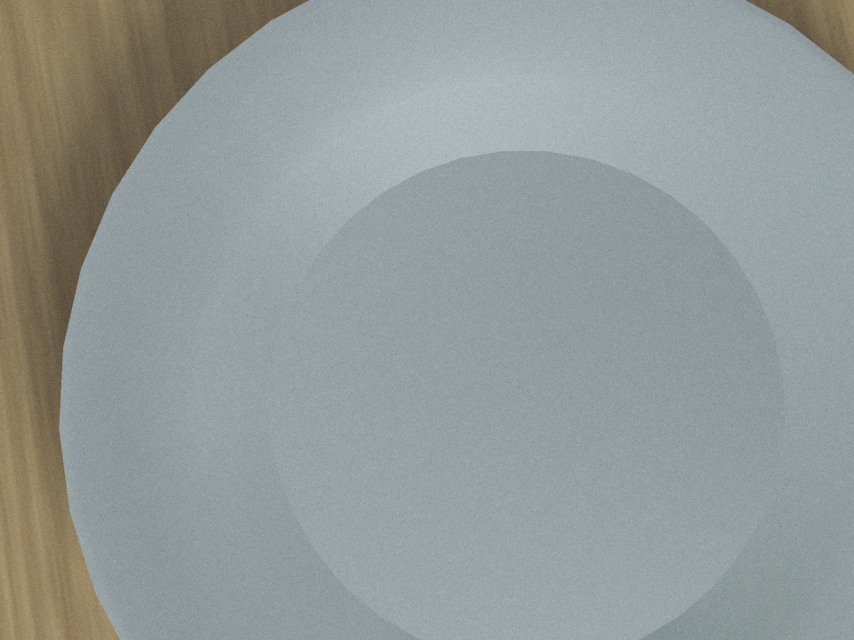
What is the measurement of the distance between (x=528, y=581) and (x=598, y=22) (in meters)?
0.147

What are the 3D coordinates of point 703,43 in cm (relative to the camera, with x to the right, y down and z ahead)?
(7.2, -7.3, 37.0)

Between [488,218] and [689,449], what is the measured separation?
0.081 metres

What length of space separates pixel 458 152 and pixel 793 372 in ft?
0.347

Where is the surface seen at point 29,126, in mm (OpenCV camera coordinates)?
(-108, -53, 385)

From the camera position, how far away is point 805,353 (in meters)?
0.368

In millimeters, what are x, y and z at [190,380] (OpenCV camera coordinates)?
(-61, 15, 362)

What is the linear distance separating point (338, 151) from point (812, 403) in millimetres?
140

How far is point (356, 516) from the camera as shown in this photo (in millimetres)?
363

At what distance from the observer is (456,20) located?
0.372 metres

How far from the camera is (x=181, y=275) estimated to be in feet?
1.191

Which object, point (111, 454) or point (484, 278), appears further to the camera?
point (484, 278)

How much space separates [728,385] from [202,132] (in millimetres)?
152

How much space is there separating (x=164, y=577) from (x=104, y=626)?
0.028 m

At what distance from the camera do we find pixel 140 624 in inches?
13.45

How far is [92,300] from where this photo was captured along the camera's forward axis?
1.161ft

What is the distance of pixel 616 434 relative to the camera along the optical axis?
36.7 centimetres

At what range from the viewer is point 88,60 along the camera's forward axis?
38.8 centimetres

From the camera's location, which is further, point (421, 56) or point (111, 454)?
point (421, 56)

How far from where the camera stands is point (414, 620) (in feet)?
1.178
